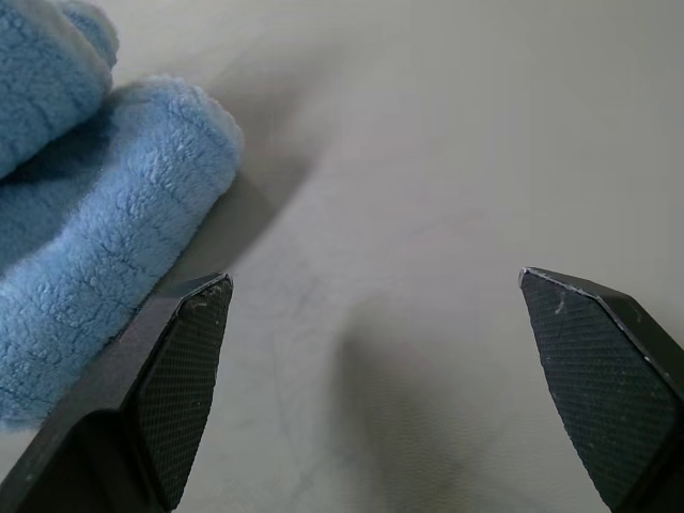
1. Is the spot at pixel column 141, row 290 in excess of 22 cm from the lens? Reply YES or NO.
NO
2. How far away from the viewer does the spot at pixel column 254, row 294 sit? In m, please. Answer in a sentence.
The depth of the spot at pixel column 254, row 294 is 0.138 m.
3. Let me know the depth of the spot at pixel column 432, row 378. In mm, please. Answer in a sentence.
Looking through the camera, the spot at pixel column 432, row 378 is about 108 mm away.
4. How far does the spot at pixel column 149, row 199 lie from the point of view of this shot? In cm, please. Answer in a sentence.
The spot at pixel column 149, row 199 is at a depth of 12.0 cm.
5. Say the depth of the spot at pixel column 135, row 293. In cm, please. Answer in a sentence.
The spot at pixel column 135, row 293 sits 12.3 cm from the camera.
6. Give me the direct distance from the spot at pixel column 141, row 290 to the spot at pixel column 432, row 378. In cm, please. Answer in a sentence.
The spot at pixel column 141, row 290 and the spot at pixel column 432, row 378 are 8.7 cm apart.
